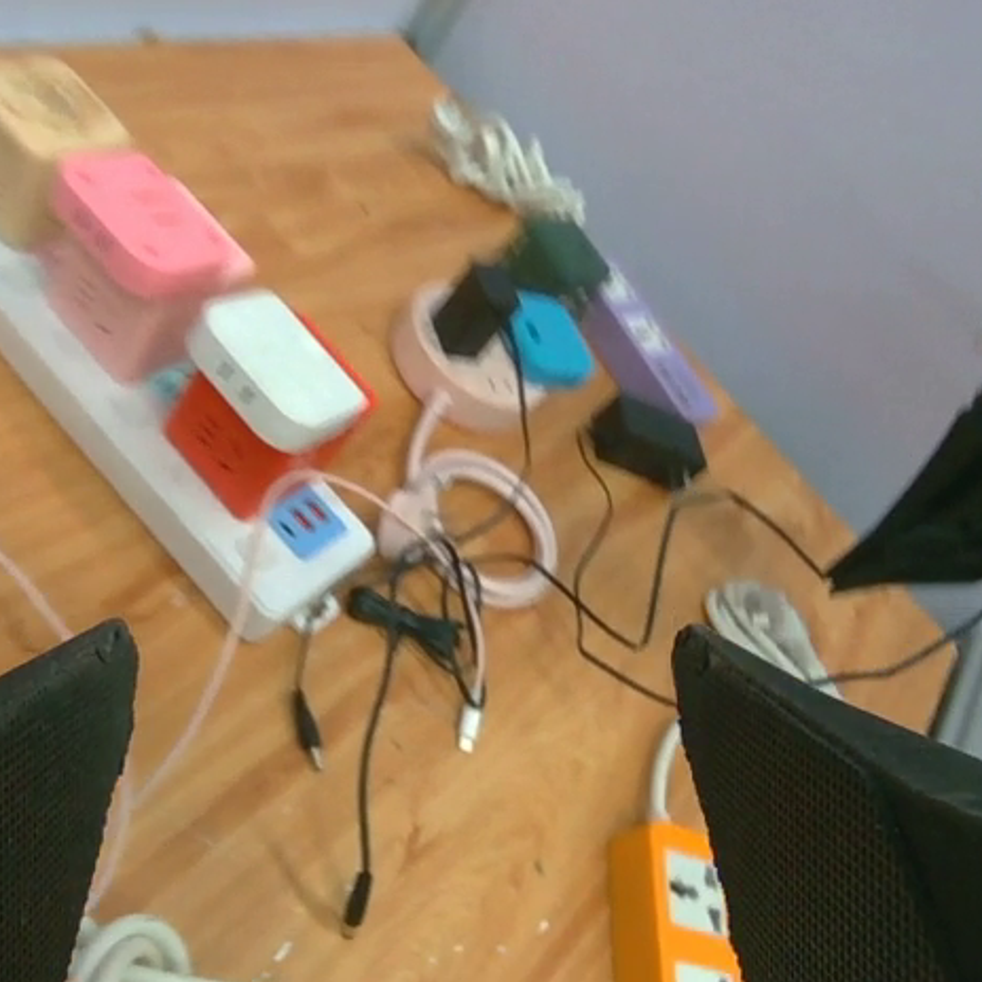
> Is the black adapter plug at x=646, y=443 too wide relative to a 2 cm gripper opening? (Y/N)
Y.
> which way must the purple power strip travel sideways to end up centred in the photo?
left
